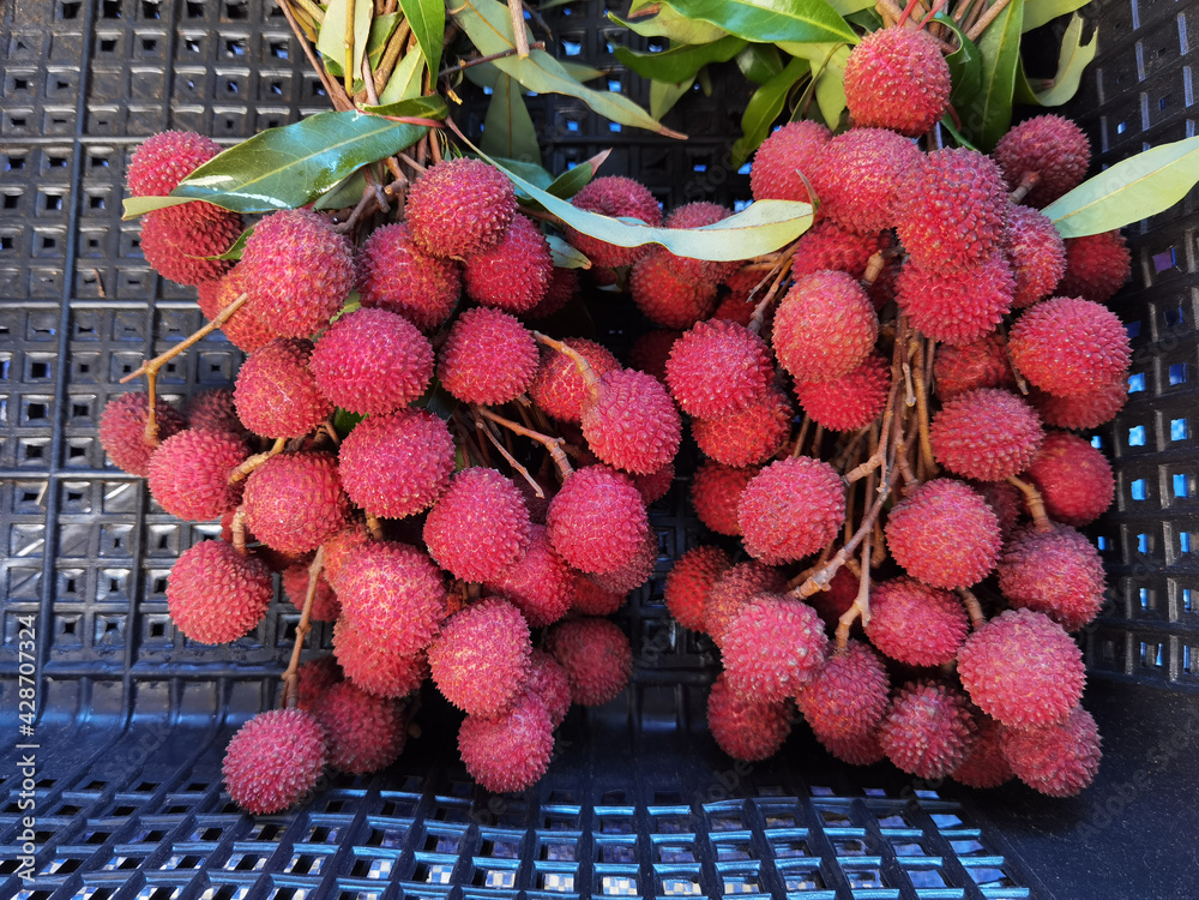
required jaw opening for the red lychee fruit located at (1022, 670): 3.3 cm.
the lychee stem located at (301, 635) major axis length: 5.0 cm.
